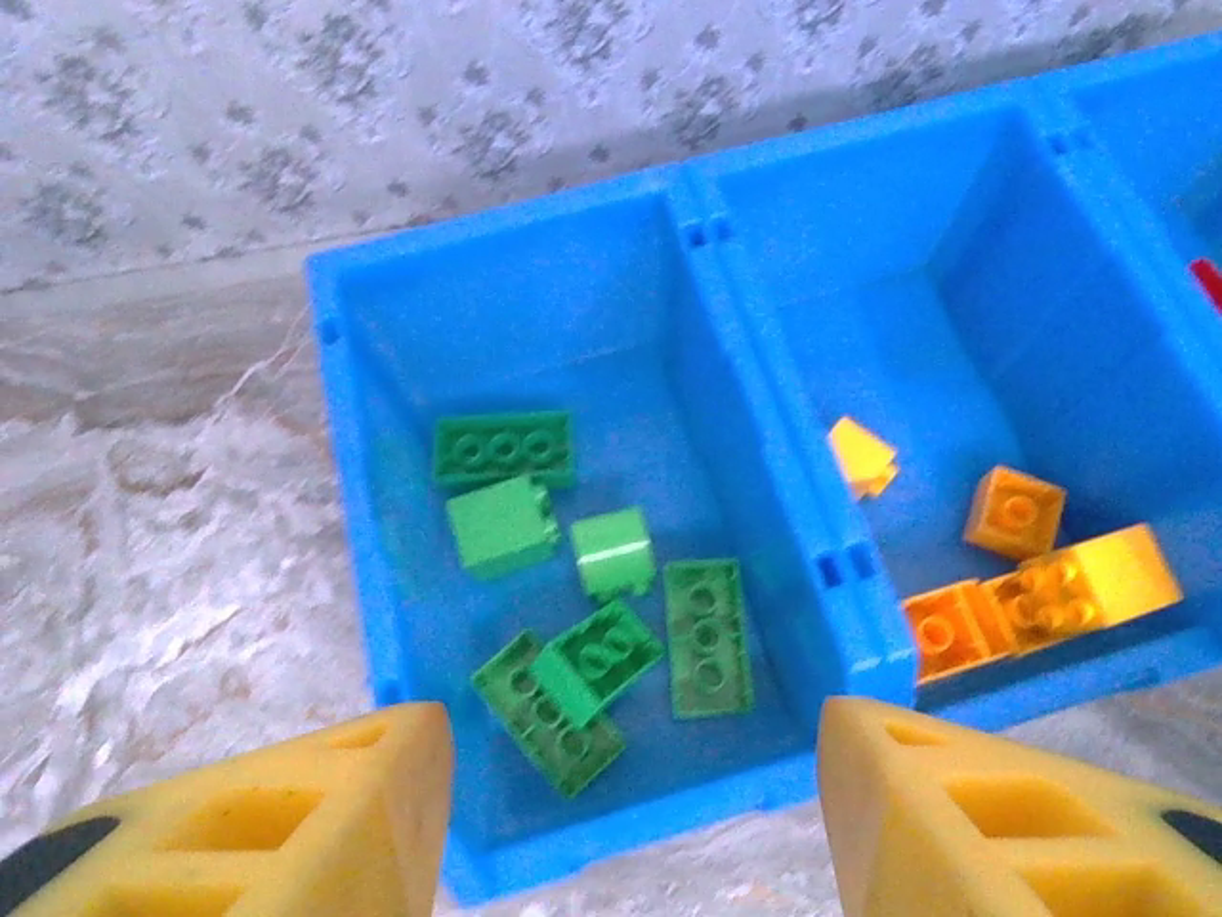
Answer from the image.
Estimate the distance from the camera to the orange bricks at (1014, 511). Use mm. 336 mm.
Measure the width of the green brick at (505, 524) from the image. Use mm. 43 mm.
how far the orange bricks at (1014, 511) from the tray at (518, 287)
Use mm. 243 mm.
